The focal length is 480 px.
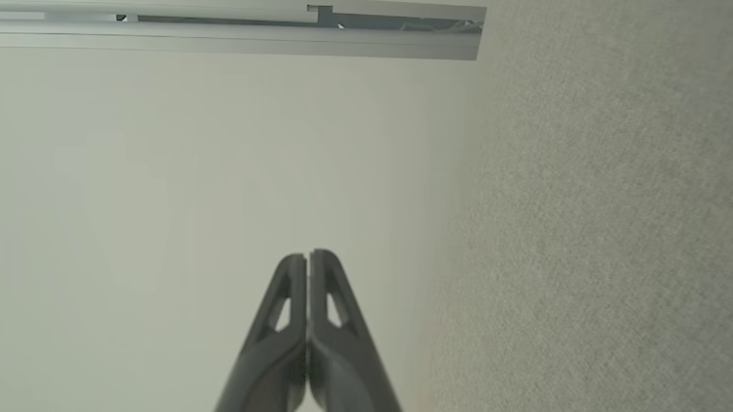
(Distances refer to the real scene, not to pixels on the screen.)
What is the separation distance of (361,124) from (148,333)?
20.48 inches

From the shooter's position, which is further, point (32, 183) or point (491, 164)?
point (32, 183)

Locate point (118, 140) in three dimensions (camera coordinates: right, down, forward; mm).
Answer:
(-340, -89, 629)

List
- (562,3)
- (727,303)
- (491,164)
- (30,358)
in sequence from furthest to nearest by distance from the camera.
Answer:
(30,358) → (491,164) → (562,3) → (727,303)

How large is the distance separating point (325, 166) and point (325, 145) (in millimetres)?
34

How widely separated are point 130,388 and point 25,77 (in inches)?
23.50

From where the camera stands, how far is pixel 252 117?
0.634 metres

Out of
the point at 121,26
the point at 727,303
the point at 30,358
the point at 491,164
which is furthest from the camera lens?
the point at 30,358

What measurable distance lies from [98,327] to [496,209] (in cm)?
73.6

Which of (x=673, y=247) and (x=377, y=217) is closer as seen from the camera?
(x=673, y=247)

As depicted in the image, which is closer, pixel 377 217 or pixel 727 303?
pixel 727 303

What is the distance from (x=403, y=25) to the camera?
0.596 meters

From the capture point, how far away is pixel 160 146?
0.640 metres

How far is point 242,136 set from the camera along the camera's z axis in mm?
646

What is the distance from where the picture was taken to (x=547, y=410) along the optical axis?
0.864 ft

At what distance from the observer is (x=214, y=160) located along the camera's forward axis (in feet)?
2.160

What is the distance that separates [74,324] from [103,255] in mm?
165

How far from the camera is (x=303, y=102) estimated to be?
0.631m

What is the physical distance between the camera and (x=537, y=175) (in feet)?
0.935

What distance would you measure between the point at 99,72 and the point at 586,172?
1.912ft

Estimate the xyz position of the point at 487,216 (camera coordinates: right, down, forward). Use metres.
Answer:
(0.086, 0.008, 0.364)

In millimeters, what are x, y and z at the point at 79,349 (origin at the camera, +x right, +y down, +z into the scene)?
(-508, 259, 813)

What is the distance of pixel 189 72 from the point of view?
59.3 centimetres
